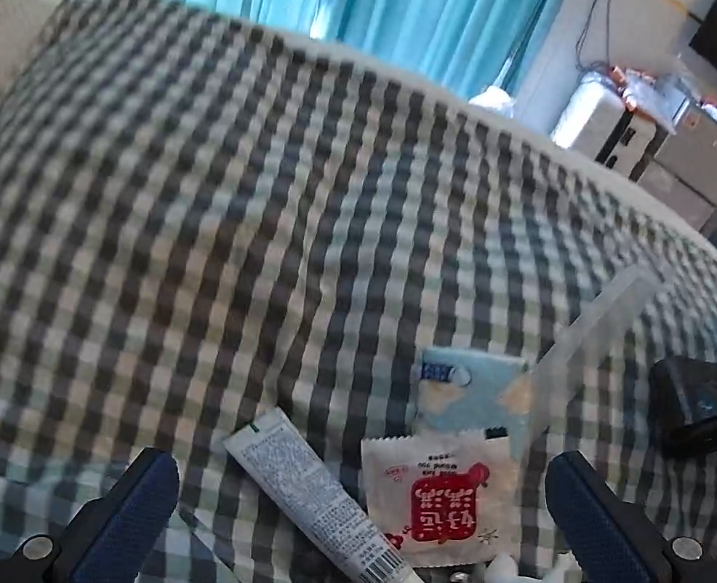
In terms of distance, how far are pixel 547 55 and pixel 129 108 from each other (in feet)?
6.218

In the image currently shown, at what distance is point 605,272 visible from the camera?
258 mm

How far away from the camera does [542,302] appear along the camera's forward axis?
0.787 ft

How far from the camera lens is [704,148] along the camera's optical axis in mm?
1256

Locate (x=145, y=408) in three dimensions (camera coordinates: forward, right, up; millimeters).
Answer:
(185, -99, -52)

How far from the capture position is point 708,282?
0.299m

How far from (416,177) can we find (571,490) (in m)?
0.225

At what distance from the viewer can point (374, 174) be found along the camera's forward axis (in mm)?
277

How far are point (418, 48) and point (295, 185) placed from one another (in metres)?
1.912

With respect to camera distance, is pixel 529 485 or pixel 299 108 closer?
pixel 529 485

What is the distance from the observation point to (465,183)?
11.33 inches

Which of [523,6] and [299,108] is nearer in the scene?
[299,108]

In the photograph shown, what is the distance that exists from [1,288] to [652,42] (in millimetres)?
2124

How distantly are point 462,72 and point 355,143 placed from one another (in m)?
1.852

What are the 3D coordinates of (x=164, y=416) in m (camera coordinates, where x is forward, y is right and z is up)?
(0.190, -0.091, -0.057)

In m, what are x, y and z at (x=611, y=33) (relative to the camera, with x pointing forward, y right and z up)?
(1.424, 1.039, 1.099)

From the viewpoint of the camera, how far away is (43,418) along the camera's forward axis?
156 mm

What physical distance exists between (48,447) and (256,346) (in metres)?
0.114

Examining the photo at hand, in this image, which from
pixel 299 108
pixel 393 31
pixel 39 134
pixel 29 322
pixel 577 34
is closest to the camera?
pixel 29 322

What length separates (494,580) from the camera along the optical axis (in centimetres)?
15.6

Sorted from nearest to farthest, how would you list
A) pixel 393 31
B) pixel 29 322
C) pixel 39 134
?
1. pixel 29 322
2. pixel 39 134
3. pixel 393 31

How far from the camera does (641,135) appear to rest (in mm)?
1305

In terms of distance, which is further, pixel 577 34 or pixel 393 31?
pixel 393 31
